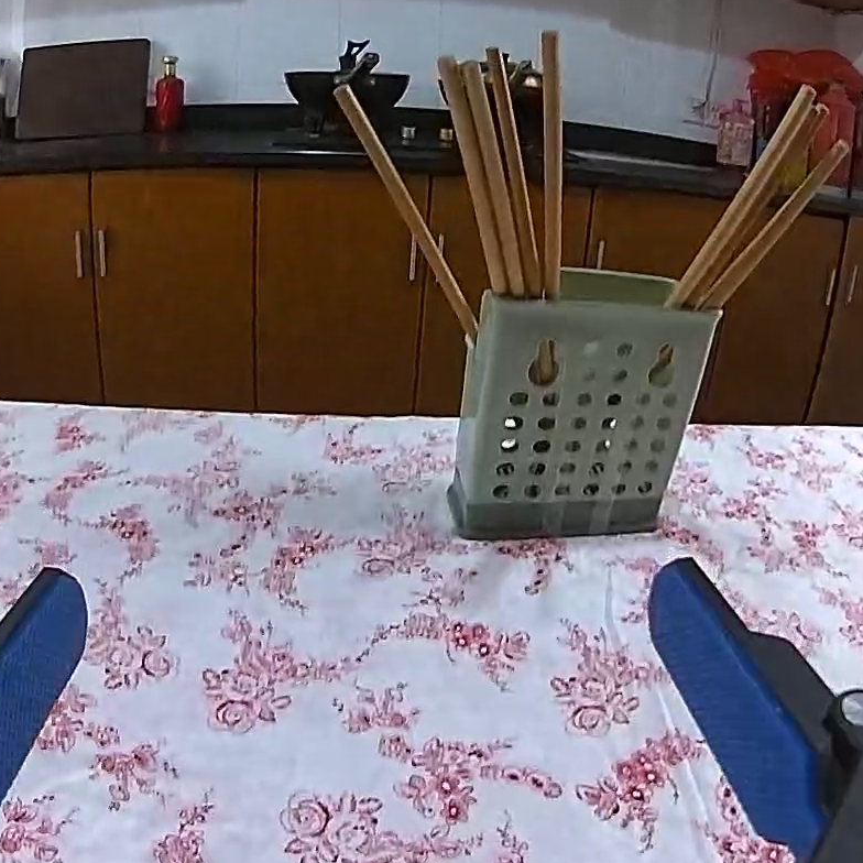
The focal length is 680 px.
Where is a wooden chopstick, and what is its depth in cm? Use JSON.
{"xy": [832, 159], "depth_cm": 27.1}
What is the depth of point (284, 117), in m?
1.891
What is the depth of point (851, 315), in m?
1.595
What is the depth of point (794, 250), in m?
1.527
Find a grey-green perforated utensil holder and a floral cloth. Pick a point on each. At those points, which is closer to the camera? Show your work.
Grey-green perforated utensil holder: pixel (576, 451), depth ≈ 36.1 cm
Floral cloth: pixel (361, 785), depth ≈ 22.1 cm
Compare the depths: 22.1 < 36.1
Closer: floral cloth
